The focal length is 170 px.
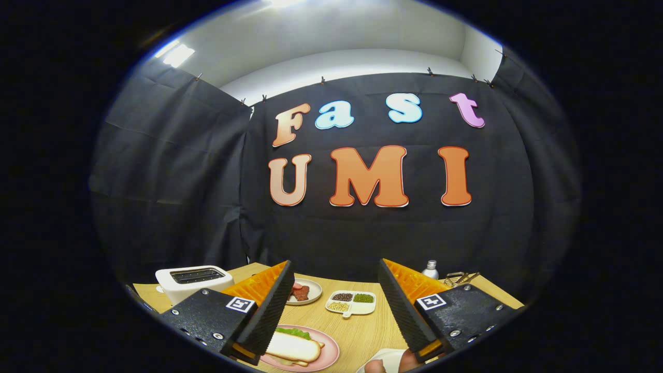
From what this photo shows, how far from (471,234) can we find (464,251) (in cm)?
9.9

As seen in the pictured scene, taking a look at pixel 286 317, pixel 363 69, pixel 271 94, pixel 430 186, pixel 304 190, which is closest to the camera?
pixel 286 317

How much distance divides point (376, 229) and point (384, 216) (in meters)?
0.079

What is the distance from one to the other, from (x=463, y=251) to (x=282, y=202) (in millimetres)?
1059

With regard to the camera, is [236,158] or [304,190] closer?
[304,190]

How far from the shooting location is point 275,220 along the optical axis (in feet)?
3.368

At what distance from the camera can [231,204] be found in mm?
1076

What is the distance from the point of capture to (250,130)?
124.8 centimetres

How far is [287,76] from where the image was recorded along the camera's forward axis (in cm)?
143.9

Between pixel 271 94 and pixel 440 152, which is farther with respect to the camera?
pixel 271 94

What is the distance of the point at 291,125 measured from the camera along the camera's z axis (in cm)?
110.3

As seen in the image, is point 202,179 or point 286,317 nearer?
point 286,317

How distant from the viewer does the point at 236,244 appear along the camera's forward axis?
3.379 ft

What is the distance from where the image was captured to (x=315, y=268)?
878 mm

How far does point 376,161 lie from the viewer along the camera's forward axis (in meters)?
0.821

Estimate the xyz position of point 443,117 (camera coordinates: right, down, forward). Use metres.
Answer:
(0.610, -0.496, 0.740)

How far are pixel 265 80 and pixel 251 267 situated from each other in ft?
7.517

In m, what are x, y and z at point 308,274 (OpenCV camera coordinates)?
(-0.161, 0.544, 0.889)

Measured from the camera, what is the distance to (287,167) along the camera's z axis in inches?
40.73

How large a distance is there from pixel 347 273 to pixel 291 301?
0.404 meters

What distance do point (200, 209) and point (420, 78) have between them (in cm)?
184.1

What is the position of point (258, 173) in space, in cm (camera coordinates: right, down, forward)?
(-56.1, -16.7, 112.7)

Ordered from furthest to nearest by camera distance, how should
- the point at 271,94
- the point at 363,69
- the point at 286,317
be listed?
the point at 271,94
the point at 363,69
the point at 286,317
